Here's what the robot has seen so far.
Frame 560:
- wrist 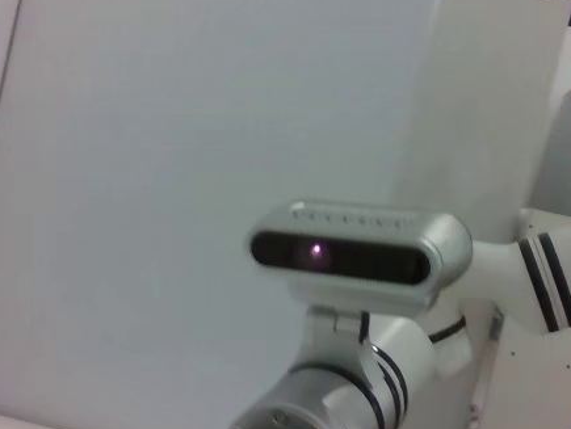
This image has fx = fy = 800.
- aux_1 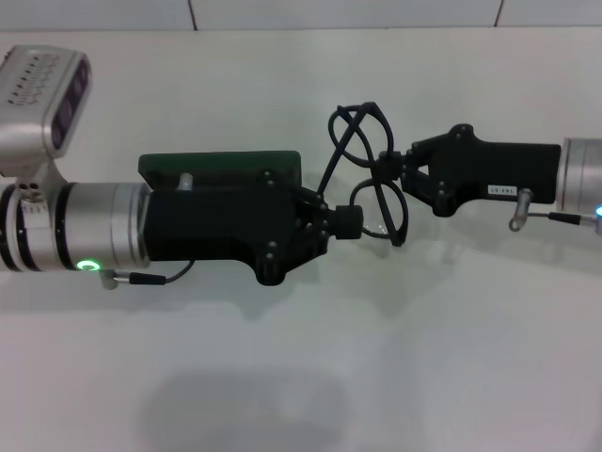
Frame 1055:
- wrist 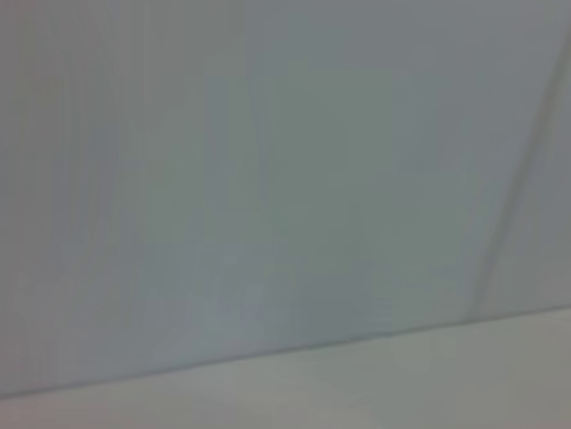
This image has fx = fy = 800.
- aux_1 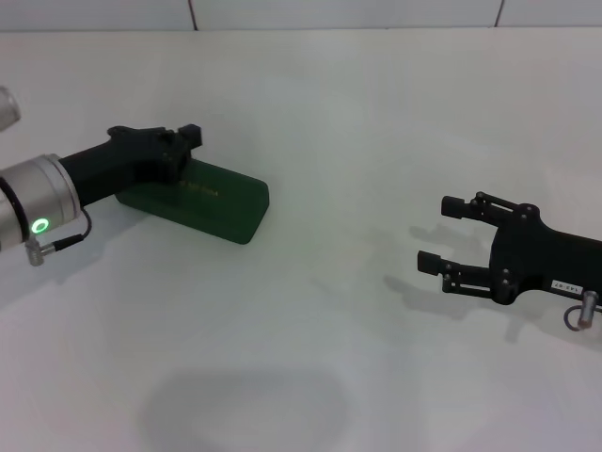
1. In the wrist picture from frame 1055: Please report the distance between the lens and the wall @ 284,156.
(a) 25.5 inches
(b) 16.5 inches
(b) 16.5 inches
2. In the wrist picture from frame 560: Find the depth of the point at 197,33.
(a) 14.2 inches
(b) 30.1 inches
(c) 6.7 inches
(b) 30.1 inches
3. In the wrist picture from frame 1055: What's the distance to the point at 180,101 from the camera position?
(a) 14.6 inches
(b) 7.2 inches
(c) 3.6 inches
(a) 14.6 inches
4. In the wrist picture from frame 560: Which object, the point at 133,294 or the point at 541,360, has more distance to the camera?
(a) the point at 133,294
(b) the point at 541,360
(b) the point at 541,360
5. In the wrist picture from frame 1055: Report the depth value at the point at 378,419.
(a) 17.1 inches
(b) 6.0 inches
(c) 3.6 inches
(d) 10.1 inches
(a) 17.1 inches
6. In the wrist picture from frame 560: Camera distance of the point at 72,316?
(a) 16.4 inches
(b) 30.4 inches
(b) 30.4 inches
